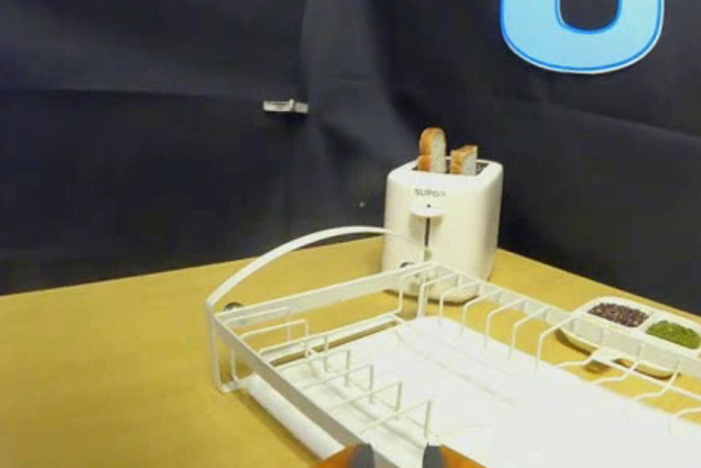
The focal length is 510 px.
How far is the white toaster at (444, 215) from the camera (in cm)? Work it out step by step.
Actual span ≈ 13.0 cm
Opposite edges: (385, 211), (498, 220)
Span in the image = sqrt((498 - 385)^2 + (220 - 211)^2) = 113 px
Distance = focal length * actual span / span in the image = 510 * 13.0 / 113 = 58.7 cm
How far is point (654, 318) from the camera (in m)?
0.569
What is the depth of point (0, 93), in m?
0.627
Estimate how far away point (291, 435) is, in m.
0.338
